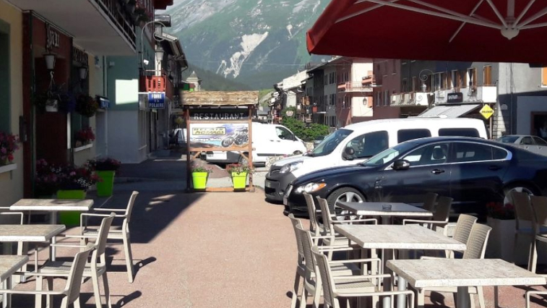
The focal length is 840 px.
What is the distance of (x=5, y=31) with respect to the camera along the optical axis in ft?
41.1

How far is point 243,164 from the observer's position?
20433mm

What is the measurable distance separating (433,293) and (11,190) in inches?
295

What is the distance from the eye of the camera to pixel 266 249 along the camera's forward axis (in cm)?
1109

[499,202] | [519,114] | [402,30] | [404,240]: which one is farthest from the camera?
[519,114]

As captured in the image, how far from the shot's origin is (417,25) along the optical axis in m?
8.25

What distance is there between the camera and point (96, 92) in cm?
2609

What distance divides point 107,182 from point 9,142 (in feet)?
18.3

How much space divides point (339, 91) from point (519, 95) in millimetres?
31396

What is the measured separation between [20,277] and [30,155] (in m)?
5.62

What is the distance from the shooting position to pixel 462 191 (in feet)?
43.2

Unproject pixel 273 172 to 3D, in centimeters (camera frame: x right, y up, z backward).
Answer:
(1, -37, -1719)

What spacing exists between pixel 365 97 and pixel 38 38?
60114mm

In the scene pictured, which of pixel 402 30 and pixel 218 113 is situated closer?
pixel 402 30

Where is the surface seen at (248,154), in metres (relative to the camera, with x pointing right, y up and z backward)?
(-0.59, -0.01, -20.28)

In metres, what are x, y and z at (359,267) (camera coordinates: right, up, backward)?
(0.76, -0.99, -7.36)

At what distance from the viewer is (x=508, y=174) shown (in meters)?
13.2

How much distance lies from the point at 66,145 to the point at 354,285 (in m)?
10.2

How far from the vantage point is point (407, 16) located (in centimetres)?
781

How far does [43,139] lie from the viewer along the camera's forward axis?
592 inches

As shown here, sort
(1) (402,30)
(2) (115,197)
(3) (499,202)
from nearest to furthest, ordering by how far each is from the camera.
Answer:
1. (1) (402,30)
2. (3) (499,202)
3. (2) (115,197)

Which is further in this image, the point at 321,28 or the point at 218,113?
the point at 218,113

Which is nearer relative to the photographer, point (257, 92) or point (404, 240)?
point (404, 240)
